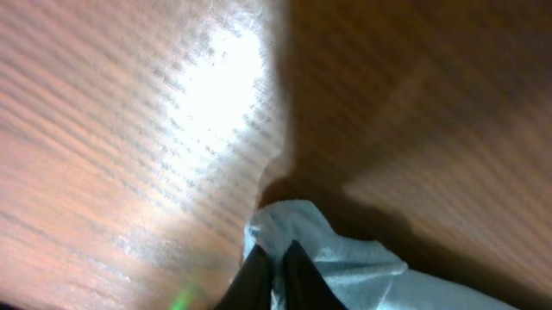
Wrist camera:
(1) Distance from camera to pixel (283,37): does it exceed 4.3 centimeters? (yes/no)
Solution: Yes.
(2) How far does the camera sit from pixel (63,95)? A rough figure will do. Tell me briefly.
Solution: 9 centimeters from the camera.
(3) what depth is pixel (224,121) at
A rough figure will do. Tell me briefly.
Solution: 9 centimeters.
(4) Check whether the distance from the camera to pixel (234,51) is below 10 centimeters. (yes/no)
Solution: Yes.
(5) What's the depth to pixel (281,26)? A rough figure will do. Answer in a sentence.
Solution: Pixel (281,26) sits about 7 centimeters away.
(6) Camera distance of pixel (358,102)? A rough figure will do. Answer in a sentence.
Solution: It's roughly 8 centimeters from the lens.
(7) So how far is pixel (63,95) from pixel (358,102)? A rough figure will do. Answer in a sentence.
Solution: That's roughly 9 centimeters.
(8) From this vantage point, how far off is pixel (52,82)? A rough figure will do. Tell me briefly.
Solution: About 9 centimeters from the camera.
